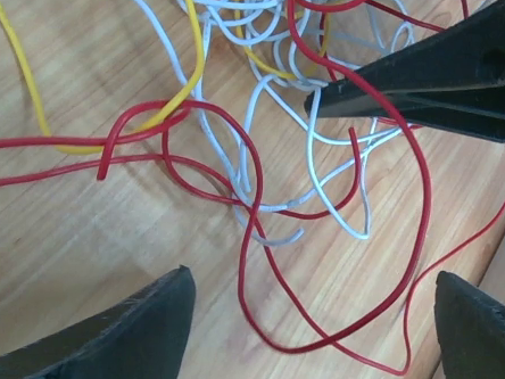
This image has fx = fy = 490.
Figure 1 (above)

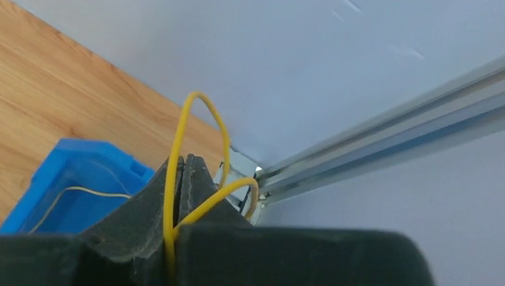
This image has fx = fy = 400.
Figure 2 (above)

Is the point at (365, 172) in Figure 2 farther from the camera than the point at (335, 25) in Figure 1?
Yep
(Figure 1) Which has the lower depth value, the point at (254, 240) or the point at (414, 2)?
point at (254, 240)
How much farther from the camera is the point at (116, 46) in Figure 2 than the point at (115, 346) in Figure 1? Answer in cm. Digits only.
29.6
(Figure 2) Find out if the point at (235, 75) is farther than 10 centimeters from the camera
Yep
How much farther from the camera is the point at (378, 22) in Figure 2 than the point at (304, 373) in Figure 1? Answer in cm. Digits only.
7.1
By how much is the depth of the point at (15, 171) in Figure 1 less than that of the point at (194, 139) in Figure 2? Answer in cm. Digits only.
29.5
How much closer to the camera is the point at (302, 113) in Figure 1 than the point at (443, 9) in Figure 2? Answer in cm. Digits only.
4.2
